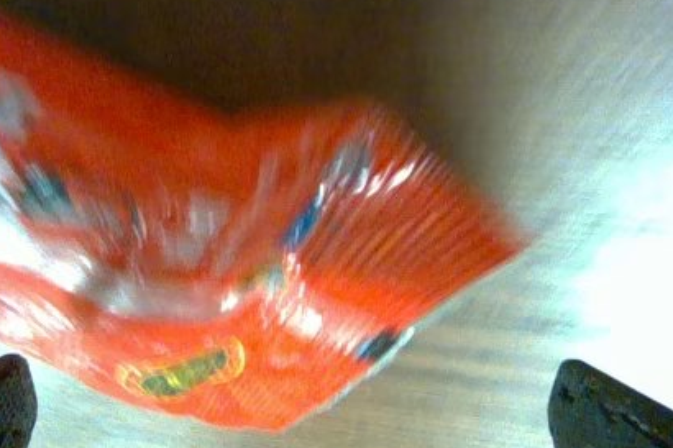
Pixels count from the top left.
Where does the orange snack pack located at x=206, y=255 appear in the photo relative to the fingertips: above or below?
Above
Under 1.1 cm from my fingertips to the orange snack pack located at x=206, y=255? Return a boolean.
False
